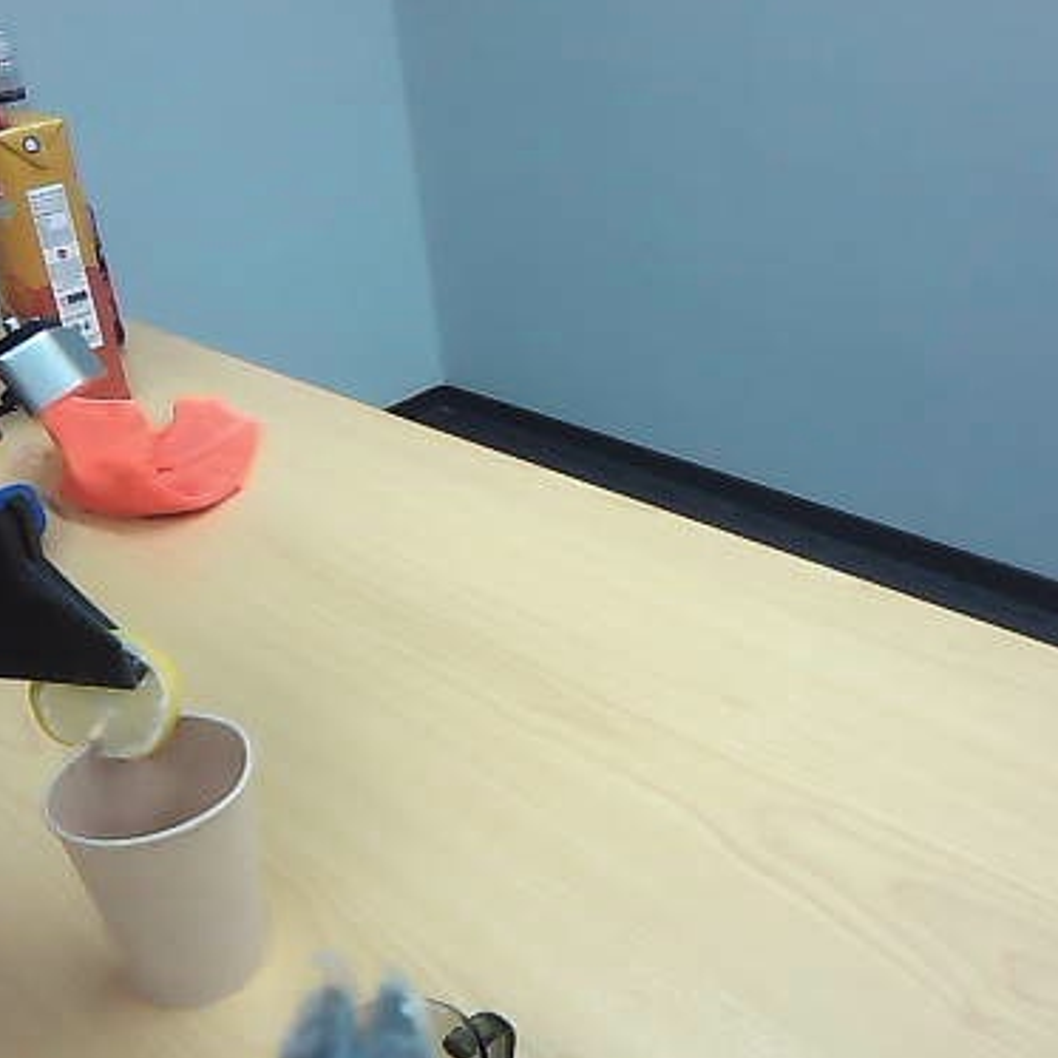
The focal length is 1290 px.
- Give the depth of the cup at <197, 880> relative to the camera. Answer in mm.
= 468
- Give me the longest visible dimension of the cup at <197, 880>. Answer in mm.
= 96
- how wide would u say the cup at <197, 880> is
Answer in mm.
= 62
